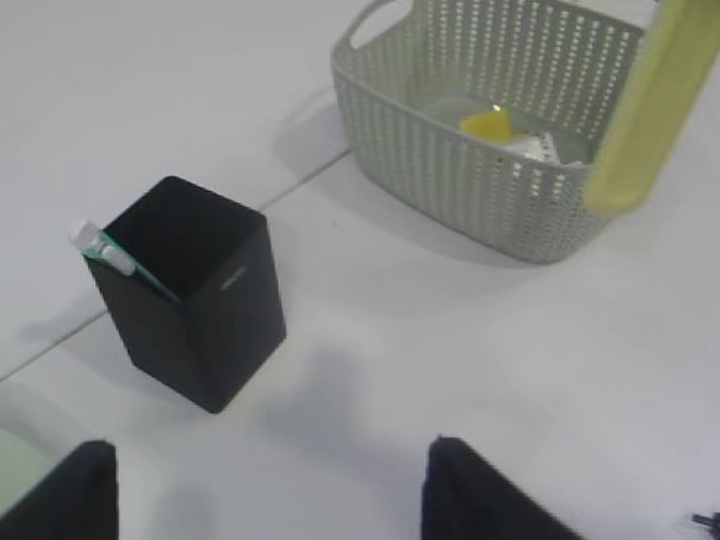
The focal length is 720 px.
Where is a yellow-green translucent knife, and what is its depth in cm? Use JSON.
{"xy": [687, 34], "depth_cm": 14.3}
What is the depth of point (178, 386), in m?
0.43
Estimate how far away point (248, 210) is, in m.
0.39
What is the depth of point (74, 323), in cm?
49.0
